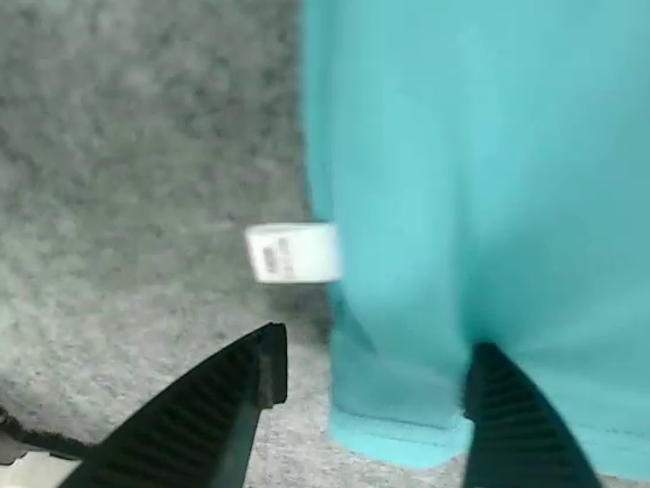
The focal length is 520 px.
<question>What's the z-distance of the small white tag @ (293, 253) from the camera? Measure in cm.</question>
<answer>9.9 centimeters.</answer>
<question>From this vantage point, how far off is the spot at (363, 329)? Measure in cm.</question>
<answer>11.1 centimeters.</answer>
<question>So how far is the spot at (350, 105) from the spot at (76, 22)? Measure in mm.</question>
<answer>39 millimeters.</answer>
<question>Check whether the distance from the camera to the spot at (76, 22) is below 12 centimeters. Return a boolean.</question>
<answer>True</answer>
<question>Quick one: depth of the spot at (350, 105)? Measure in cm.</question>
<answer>7.5 centimeters.</answer>
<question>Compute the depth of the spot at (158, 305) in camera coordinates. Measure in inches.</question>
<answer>4.7 inches.</answer>
